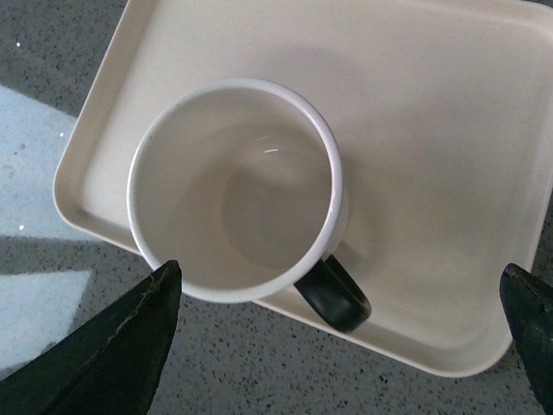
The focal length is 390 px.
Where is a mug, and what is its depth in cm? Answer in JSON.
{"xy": [237, 192], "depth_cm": 24.9}
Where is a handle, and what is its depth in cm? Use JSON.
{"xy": [327, 286], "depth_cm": 16.0}
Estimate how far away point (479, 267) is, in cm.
21.6
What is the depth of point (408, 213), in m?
0.23
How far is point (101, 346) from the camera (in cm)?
6.7
